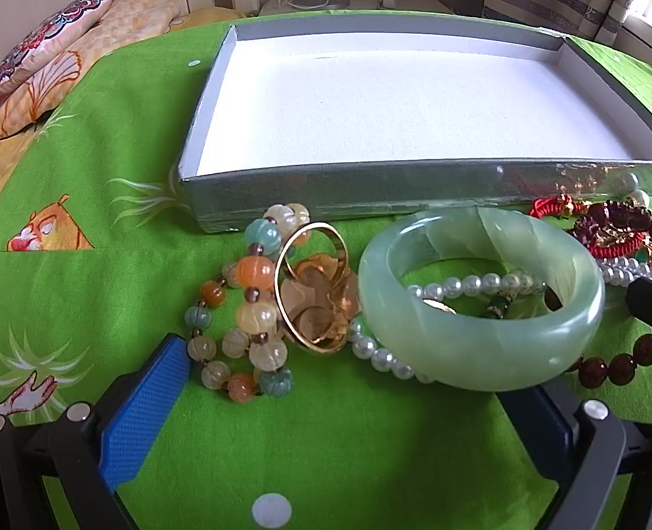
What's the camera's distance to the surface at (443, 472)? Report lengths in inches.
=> About 3.6 in
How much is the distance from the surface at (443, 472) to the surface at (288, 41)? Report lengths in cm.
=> About 26.8 cm
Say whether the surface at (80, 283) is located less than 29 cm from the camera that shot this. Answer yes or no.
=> Yes
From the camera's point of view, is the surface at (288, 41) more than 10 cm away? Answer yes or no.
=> Yes
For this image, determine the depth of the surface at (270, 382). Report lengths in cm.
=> About 9.6 cm
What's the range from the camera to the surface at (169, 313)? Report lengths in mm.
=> About 124 mm
